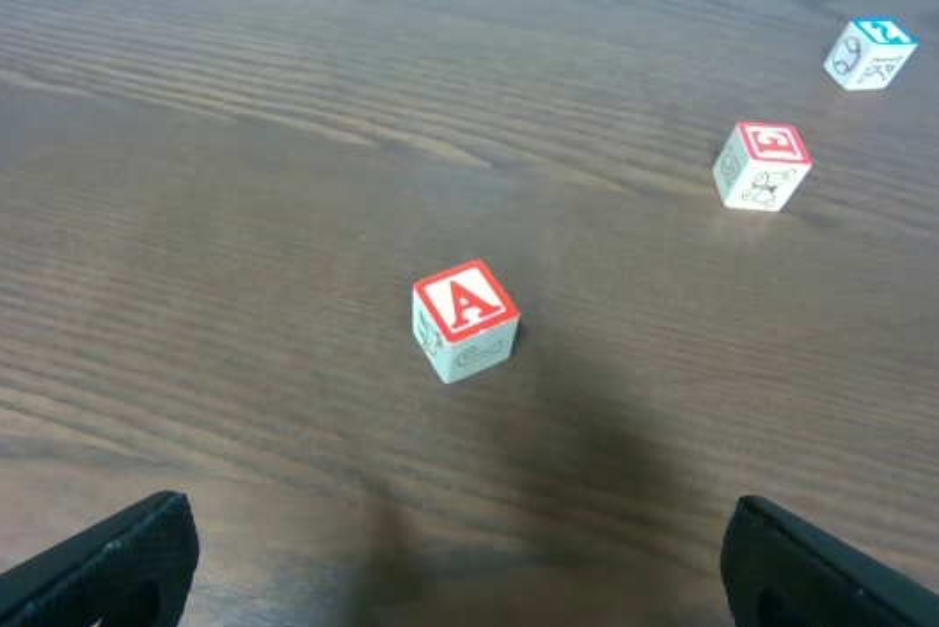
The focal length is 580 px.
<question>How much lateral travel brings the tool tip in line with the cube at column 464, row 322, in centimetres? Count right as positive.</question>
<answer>0.4</answer>
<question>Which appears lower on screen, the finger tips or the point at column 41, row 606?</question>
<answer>the point at column 41, row 606</answer>
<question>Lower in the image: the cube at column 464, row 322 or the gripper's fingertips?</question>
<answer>the gripper's fingertips</answer>
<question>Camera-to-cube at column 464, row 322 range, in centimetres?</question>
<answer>20.4</answer>
